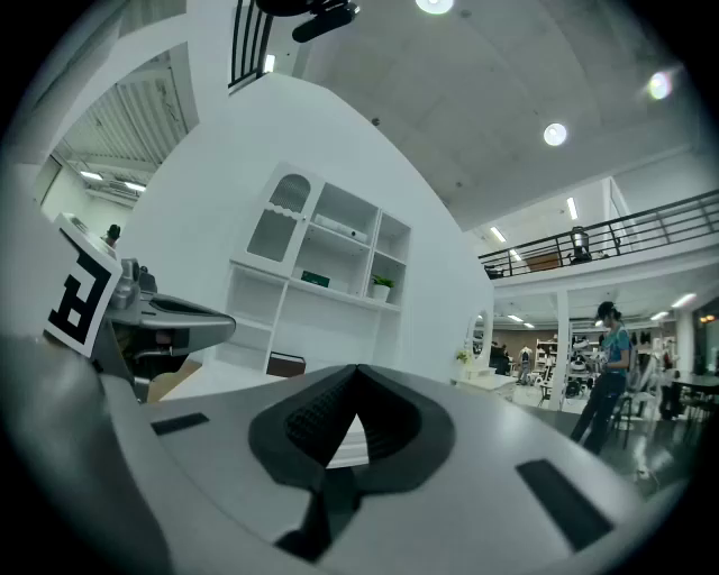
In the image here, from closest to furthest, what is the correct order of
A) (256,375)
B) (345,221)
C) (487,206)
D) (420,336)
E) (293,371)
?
1. (256,375)
2. (293,371)
3. (345,221)
4. (420,336)
5. (487,206)

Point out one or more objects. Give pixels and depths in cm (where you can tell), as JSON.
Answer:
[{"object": "little green potted plant", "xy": [382, 286], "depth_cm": 101.2}, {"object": "small dark green flat pack", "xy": [315, 280]}]

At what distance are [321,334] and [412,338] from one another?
74.5cm

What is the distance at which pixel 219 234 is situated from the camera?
781 millimetres

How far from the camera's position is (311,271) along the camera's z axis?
1.063 metres

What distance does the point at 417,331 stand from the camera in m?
1.357

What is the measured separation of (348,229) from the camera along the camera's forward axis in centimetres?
95.1

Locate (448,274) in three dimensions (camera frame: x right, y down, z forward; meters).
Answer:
(0.949, -0.119, 1.697)

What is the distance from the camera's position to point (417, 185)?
1.724 meters

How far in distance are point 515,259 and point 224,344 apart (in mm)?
5270

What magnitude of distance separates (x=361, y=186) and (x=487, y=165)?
147.72 inches

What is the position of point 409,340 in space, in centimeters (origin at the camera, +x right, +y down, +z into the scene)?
(39.7, 44.7, 130.5)

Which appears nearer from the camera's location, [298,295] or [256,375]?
[256,375]

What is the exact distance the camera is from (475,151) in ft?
8.830

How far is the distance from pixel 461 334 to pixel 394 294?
3.806 ft

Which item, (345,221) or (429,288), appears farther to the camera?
(429,288)

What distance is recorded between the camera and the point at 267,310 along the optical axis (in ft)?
2.999

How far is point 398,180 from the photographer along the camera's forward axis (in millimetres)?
1580
